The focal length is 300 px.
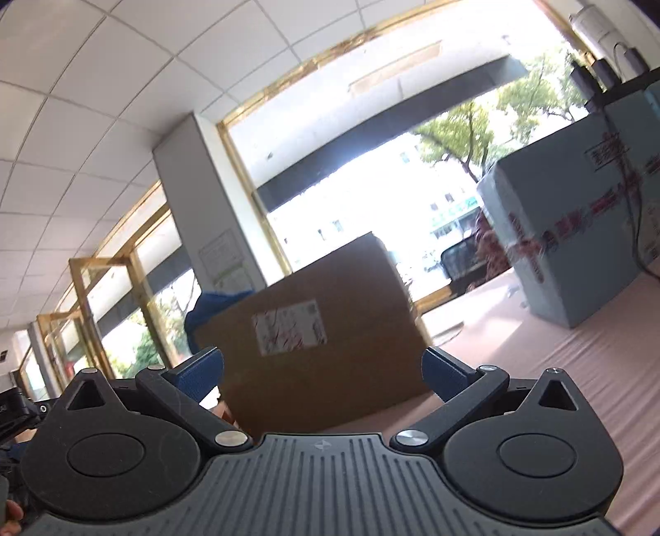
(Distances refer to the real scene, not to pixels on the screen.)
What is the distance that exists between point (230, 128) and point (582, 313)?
288.6 centimetres

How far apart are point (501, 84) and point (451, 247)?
330.1 centimetres

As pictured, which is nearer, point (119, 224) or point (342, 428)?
point (342, 428)

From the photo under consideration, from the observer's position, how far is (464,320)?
0.769 m

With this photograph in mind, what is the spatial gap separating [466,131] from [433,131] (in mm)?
455

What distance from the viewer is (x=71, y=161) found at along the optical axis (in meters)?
1.677

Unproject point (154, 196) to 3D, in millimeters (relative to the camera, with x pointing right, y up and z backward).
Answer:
(-1730, 832, -2817)

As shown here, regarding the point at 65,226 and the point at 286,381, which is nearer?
the point at 286,381

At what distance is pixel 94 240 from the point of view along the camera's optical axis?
9.394 ft

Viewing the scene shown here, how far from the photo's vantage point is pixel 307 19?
1648 mm

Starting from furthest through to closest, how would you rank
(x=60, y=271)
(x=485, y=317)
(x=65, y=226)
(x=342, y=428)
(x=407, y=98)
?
(x=407, y=98)
(x=60, y=271)
(x=65, y=226)
(x=485, y=317)
(x=342, y=428)

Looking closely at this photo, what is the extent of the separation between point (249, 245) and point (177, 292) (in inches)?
101.36

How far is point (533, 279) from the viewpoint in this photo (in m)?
0.439

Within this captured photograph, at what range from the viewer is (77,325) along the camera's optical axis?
133.06 inches

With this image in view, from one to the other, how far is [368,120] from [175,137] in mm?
2563

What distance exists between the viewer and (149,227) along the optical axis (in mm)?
2791

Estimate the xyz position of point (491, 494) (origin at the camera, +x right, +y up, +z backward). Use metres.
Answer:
(0.029, -0.038, -0.037)

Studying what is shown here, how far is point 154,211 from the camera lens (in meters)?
3.018

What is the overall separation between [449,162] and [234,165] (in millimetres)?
2751

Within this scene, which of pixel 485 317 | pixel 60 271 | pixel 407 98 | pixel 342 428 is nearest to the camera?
pixel 342 428

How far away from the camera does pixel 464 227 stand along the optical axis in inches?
144.25

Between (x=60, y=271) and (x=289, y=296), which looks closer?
(x=289, y=296)

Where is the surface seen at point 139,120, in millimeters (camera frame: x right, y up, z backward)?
(-1370, 1179, -1823)
